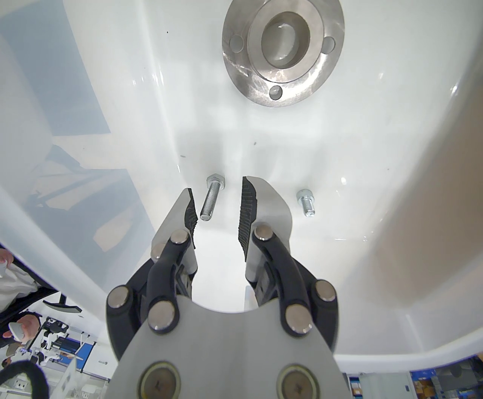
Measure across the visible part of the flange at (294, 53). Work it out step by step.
Actual size ≈ 5.7 cm
Endpoints: (222, 53), (340, 53)
Size in the image = 340 - 222 = 118 px
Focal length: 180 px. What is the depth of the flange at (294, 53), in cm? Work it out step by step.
Distance from the camera = focal length · actual size / size in the image = 180 · 5.7 / 118 = 8.7 cm
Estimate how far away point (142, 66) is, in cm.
10.2
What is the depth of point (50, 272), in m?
0.058
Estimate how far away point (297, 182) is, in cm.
13.8
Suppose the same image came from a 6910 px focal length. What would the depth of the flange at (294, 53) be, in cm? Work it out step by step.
Distance from the camera = focal length · actual size / size in the image = 6910 · 5.7 / 118 = 333.8 cm
